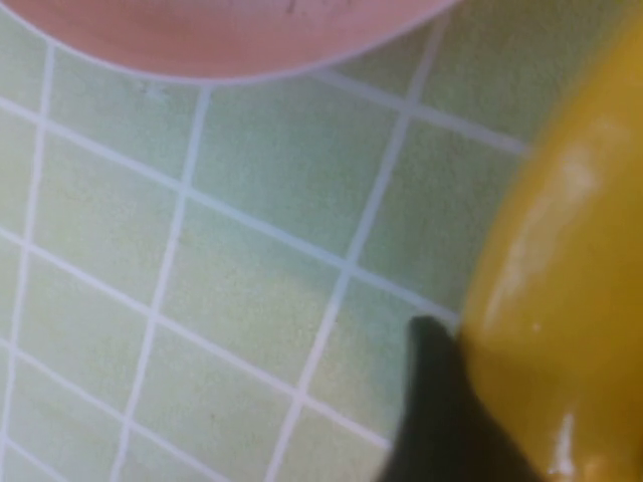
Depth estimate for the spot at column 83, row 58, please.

roughly 170 mm

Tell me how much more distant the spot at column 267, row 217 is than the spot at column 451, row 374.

roughly 66 mm

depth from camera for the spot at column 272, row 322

roughly 167 mm

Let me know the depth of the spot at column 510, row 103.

roughly 127 mm

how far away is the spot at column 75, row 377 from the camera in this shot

roughly 207 mm

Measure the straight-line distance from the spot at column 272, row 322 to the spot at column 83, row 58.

roughly 90 mm

